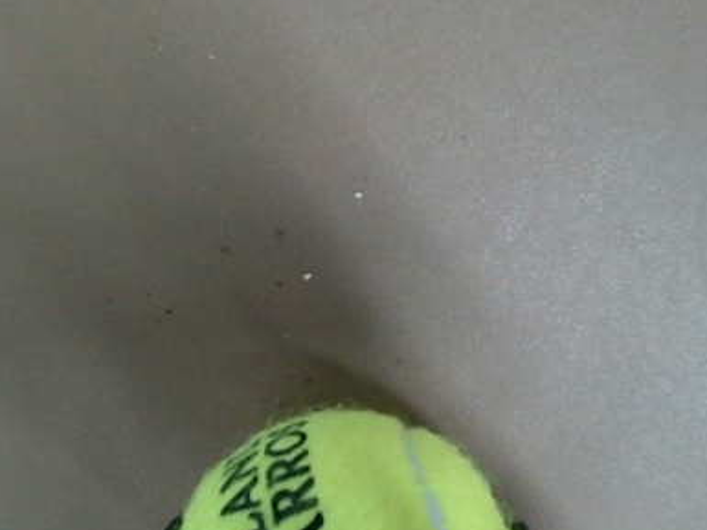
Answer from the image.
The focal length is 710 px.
Compare the surface at (399, 430) with the surface at (22, 19): which one is closer to the camera? Return JSON.
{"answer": "surface at (399, 430)"}
What's the depth to the surface at (630, 15) (millimetres)? Return JSON.
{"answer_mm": 158}
the depth at the surface at (612, 220) (millimetres)? Return JSON.
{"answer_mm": 158}
Estimate the distance from the camera to the surface at (465, 253). (in millimetres) Return JSON.
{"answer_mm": 161}
How far off is the surface at (169, 316) from whoever took this picture (millimetres)? Return JSON.
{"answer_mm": 167}
